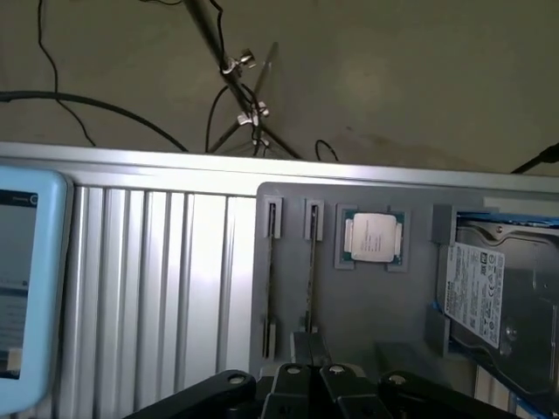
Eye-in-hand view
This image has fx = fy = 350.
### Report the point-to-point distance between the spot at (114, 92) and the spot at (227, 74). (in centimetres) No need to be exact.
88

### Point to a grey plastic tray. If something is missing from the image, reply "not visible".
(375, 305)

### Is there a long thin ram stick in this image? Reply YES or NO.
YES.

